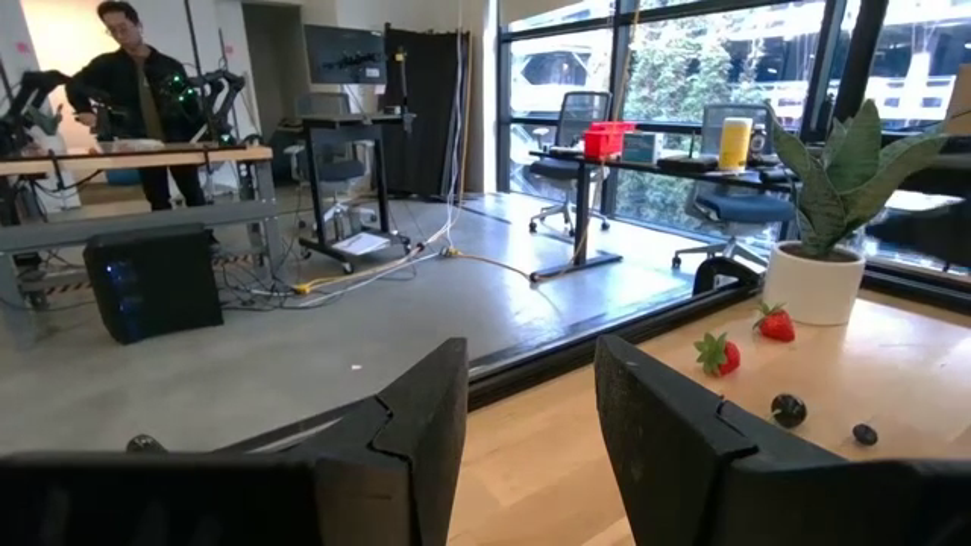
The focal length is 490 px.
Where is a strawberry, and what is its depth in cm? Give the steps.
Location: (719, 355)
Endpoints: (700, 354), (739, 354)
Apparent size = 739 - 700 = 39 px
Physical size ≈ 3.7 cm
Distance from the camera = focal length · physical size / apparent size = 490 · 3.7 / 39 = 46.5 cm
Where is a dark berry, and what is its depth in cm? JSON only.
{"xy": [786, 404], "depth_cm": 39.0}
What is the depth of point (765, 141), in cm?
217.2
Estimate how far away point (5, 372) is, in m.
2.02
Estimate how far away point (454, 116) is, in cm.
445.0
